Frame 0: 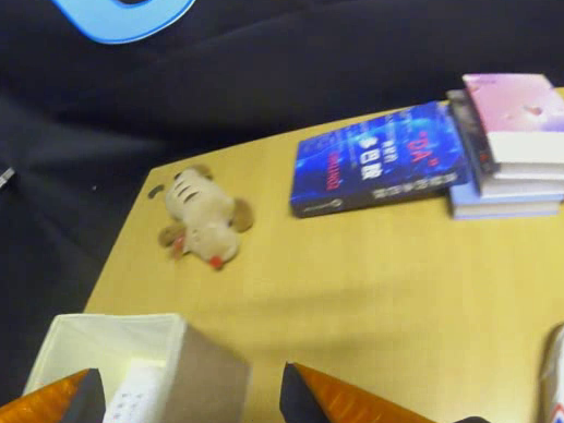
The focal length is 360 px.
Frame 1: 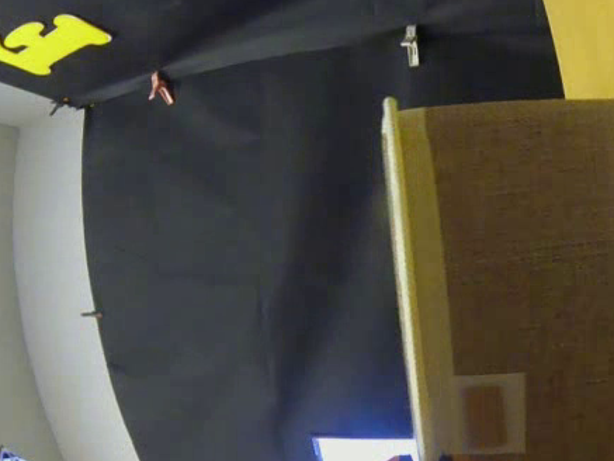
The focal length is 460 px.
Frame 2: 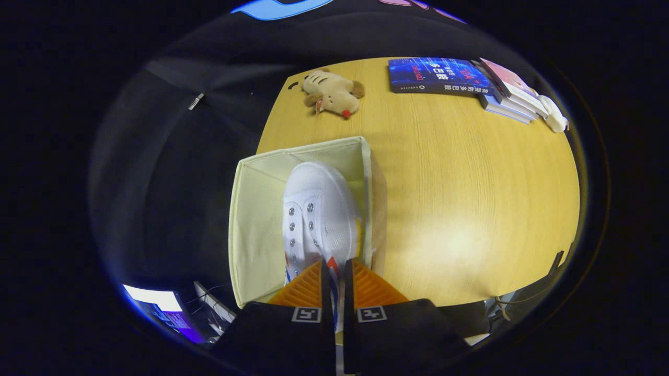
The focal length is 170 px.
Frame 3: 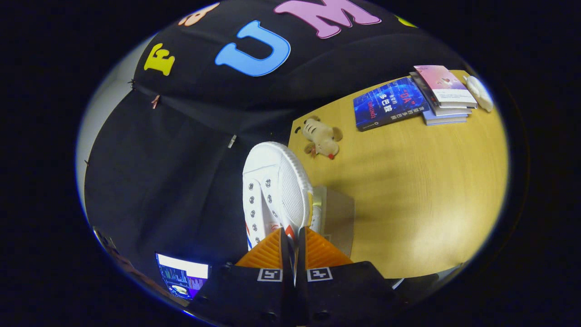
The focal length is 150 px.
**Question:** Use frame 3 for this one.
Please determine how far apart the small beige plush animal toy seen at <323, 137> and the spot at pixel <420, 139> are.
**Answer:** around 35.4 centimetres

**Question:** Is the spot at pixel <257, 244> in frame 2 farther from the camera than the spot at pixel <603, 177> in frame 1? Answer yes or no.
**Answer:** yes

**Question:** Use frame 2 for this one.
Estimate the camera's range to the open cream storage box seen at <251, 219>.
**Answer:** around 24.0 centimetres

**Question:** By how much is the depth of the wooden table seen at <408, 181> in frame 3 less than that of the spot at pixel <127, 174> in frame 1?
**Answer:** 118.0 centimetres

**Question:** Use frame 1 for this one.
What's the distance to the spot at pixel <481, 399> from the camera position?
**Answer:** around 13.6 centimetres

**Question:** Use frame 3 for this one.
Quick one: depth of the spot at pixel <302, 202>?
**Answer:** around 13.9 centimetres

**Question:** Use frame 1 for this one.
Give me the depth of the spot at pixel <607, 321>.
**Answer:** around 12.6 centimetres

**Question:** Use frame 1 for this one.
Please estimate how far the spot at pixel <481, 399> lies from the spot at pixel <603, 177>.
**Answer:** around 9.5 centimetres

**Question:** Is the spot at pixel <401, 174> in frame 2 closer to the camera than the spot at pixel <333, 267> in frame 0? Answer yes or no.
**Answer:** yes

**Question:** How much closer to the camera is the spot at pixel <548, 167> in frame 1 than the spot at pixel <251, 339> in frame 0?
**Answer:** 31.0 centimetres

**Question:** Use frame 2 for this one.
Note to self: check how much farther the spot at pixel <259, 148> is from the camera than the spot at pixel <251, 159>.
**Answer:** around 26.6 centimetres

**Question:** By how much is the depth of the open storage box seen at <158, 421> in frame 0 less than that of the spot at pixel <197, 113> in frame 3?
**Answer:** 64.1 centimetres

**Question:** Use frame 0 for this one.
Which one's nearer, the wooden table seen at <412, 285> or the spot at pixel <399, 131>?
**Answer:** the wooden table seen at <412, 285>

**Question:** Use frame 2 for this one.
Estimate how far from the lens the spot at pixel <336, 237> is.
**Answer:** around 14.1 centimetres

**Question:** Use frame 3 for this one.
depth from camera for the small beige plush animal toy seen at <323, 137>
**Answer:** around 55.2 centimetres

